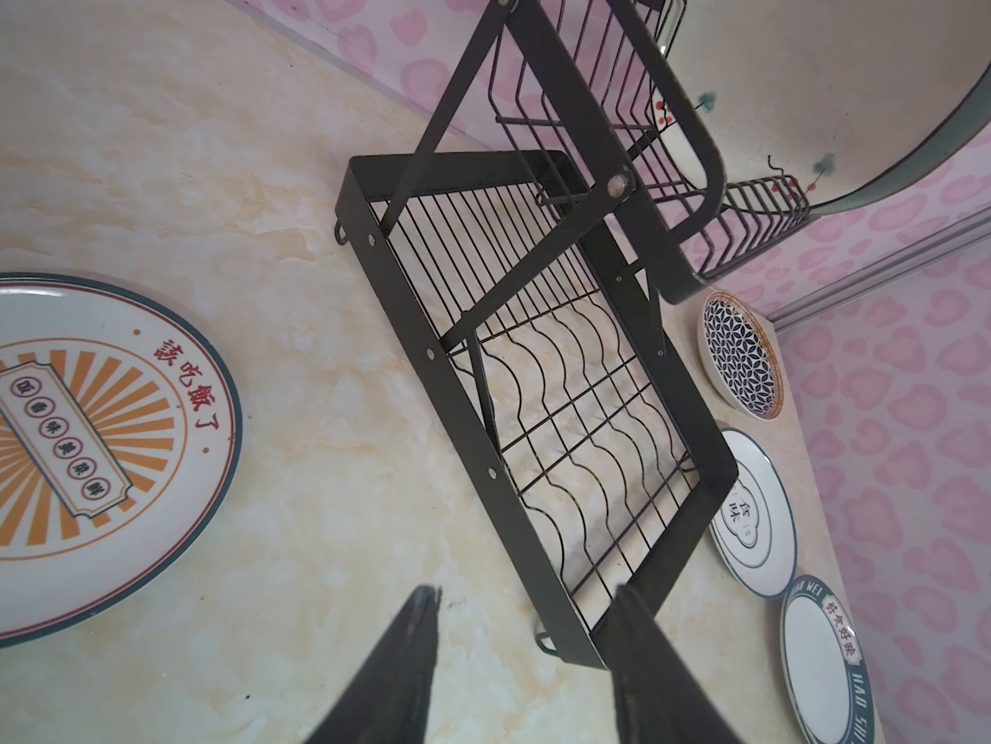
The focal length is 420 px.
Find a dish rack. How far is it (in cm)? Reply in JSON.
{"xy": [509, 347], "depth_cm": 42.7}
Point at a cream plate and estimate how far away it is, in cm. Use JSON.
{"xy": [753, 528], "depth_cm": 55.2}
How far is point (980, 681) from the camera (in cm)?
56.1
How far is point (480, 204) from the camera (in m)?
0.468
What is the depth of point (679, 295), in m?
0.180
